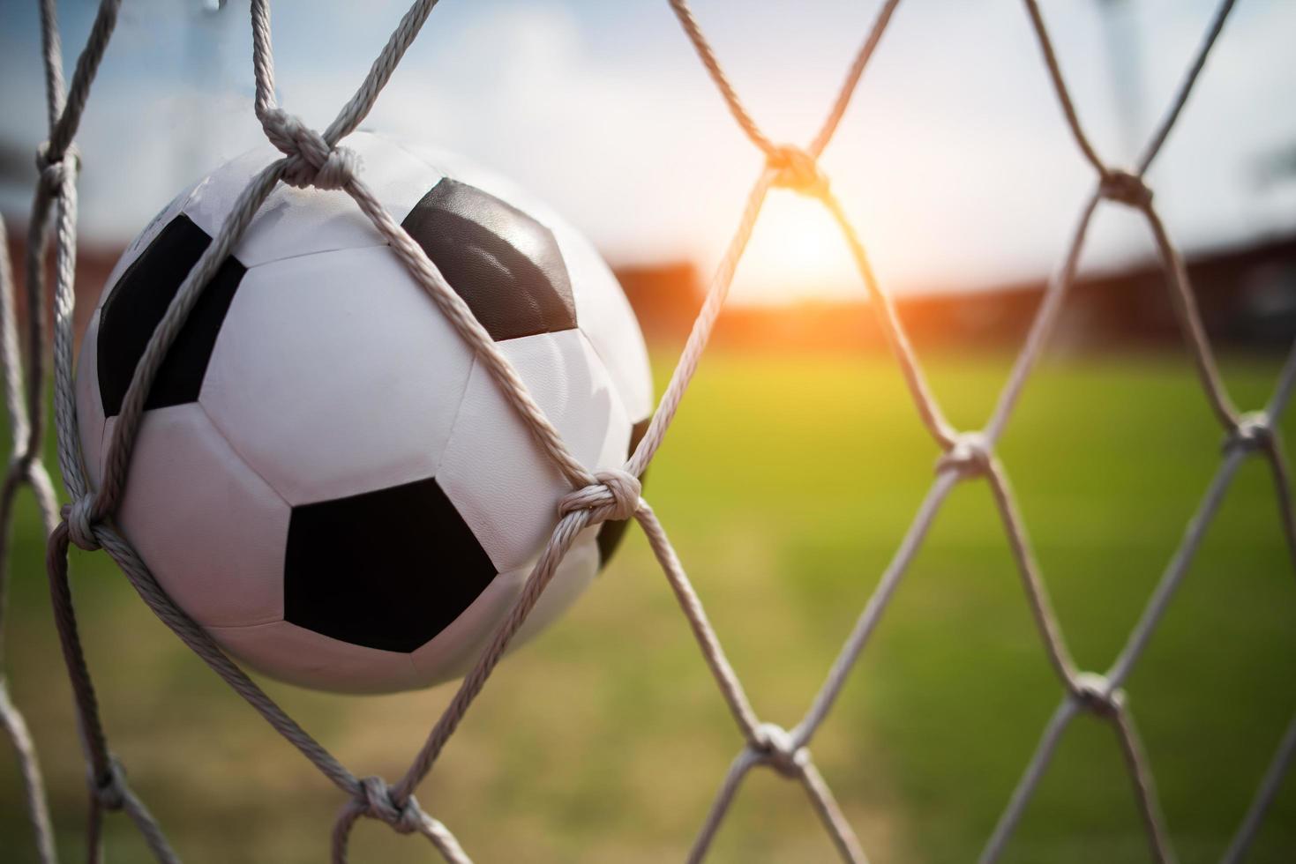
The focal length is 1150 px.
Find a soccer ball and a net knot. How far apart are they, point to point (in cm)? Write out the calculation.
Soccer ball: pixel (361, 416), depth ~ 40.5 cm
Net knot: pixel (309, 153), depth ~ 41.2 cm
Gap across the image ~ 9.7 cm
Depth gap = 41.2 - 40.5 = 0.7 cm
Straight-line distance = sqrt(gap across the image**2 + depth gap**2) = sqrt(9.7**2 + 0.7**2) = 9.7 cm
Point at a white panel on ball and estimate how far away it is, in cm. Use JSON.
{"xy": [336, 376], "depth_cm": 40.3}
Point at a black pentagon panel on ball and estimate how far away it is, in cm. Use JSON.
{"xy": [383, 568], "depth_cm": 42.4}
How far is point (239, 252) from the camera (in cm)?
42.5
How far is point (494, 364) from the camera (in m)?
0.417
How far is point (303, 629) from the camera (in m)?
0.435
